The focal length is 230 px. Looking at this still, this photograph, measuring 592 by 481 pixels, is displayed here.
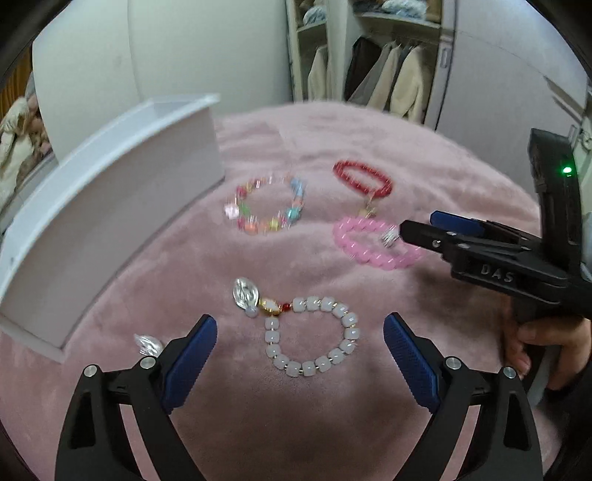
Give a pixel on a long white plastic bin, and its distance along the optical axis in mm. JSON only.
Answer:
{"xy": [110, 207], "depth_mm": 134}

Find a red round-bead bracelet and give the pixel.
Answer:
(362, 178)

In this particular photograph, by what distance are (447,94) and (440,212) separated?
1365mm

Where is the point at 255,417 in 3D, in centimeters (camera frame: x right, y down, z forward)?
(-2.7, 10.2, 11.5)

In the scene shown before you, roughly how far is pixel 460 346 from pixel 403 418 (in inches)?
2.84

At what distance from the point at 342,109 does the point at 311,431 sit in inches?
20.33

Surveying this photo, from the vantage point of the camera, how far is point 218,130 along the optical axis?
0.327m

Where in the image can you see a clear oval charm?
[244,292]

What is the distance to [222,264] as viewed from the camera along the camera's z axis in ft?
0.571

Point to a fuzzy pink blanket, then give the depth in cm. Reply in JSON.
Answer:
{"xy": [425, 155], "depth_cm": 28.8}

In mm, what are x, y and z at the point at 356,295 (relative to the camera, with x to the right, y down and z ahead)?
(43, 30, 166)

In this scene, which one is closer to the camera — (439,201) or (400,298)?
(400,298)

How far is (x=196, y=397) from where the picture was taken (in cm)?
11.7

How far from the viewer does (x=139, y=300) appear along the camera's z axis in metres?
0.151

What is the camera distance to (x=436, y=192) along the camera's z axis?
0.242 metres

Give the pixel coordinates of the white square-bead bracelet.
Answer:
(315, 340)

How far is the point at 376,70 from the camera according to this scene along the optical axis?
3.808 ft

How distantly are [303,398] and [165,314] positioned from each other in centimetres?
11.8

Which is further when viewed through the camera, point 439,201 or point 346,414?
point 439,201

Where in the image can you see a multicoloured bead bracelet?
[266, 211]

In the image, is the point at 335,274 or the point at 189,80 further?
the point at 189,80

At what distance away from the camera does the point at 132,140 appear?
12.2 centimetres

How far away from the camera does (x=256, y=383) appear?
129 millimetres
